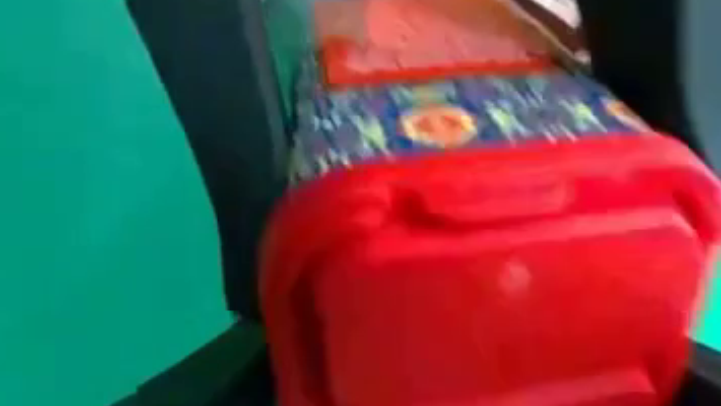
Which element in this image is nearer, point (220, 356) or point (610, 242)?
point (610, 242)

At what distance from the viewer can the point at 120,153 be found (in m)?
0.267

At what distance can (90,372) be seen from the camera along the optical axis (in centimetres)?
24.6

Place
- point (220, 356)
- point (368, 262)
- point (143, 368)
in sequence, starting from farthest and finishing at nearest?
point (143, 368) → point (220, 356) → point (368, 262)

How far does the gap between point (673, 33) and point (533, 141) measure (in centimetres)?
2.5

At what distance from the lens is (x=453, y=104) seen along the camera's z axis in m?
0.070

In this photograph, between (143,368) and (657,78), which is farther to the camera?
(143,368)

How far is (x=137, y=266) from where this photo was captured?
25.8 cm

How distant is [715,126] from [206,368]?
0.067 metres

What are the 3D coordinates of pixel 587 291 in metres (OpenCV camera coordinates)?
(0.022, 0.009, 0.063)

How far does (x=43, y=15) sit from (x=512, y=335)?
268 millimetres

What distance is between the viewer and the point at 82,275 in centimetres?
25.3

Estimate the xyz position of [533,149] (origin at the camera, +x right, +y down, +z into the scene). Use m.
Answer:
(0.016, -0.005, 0.061)

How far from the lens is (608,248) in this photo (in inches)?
2.38

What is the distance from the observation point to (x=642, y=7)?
0.077 meters

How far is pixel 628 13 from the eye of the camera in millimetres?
79

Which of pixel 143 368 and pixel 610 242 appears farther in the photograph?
pixel 143 368

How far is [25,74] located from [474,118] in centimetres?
24.9

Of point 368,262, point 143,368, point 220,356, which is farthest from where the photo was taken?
point 143,368

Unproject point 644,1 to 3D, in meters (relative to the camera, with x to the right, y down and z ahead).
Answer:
(0.033, -0.024, 0.076)

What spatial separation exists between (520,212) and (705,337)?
0.293 meters

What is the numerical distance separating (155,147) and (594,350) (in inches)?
9.15

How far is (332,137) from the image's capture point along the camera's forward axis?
0.066m
